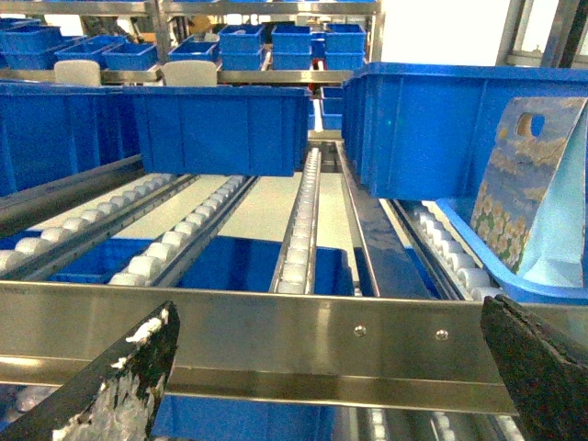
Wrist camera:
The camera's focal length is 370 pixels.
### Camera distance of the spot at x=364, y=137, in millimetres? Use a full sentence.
Relative to the camera, the spot at x=364, y=137 sits at a depth of 495 mm.

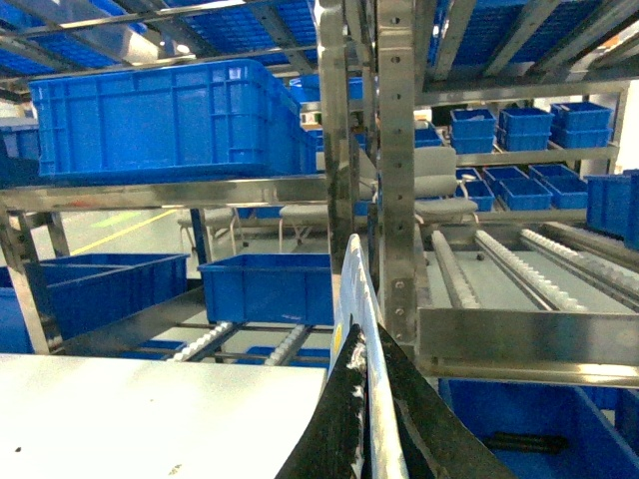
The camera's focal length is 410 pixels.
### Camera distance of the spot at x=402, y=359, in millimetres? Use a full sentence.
Relative to the camera, the spot at x=402, y=359 sits at a depth of 81 mm.

